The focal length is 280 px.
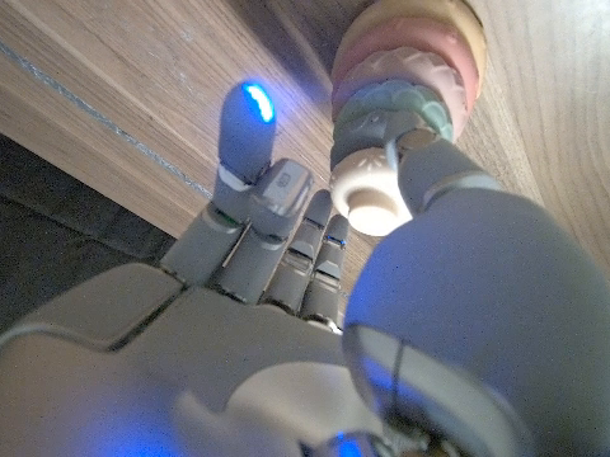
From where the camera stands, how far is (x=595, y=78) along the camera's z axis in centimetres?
16.8

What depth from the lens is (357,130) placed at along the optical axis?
0.127m

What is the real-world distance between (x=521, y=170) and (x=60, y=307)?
286 millimetres

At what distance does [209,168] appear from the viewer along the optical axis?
14.01 inches

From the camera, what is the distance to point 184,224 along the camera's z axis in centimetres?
53.4

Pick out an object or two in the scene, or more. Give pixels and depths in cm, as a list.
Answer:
- cream cap (367, 192): 13.2 cm

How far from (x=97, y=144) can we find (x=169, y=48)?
24.3cm

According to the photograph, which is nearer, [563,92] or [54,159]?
[563,92]

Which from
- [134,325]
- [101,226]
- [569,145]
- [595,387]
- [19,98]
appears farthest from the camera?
[101,226]

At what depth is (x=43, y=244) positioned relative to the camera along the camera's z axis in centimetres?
48.4

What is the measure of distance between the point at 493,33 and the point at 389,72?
0.076 metres

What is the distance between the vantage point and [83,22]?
0.235 meters

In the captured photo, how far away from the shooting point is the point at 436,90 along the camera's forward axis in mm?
137

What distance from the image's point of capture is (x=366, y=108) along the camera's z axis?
0.131 m

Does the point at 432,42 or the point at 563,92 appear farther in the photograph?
the point at 563,92

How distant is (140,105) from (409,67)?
28.3 cm

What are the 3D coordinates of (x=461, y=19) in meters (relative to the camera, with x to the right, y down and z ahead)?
(0.079, -0.097, 0.149)

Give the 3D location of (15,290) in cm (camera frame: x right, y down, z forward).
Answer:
(-48.9, 9.6, 45.3)
